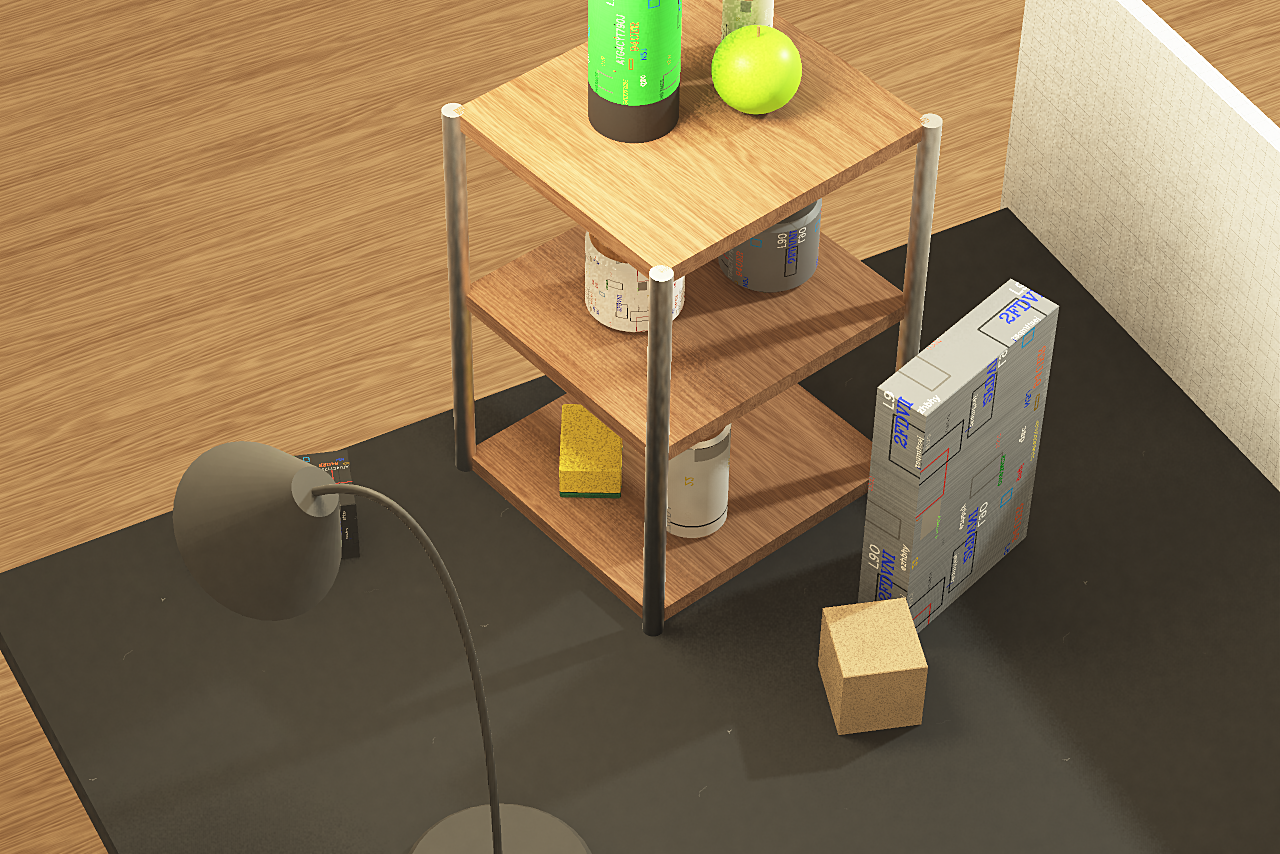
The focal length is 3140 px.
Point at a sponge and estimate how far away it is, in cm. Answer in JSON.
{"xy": [588, 456], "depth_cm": 284.6}
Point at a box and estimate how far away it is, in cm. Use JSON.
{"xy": [957, 454], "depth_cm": 264.4}
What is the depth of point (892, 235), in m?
4.337
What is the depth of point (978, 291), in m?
3.093
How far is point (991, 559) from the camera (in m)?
2.818
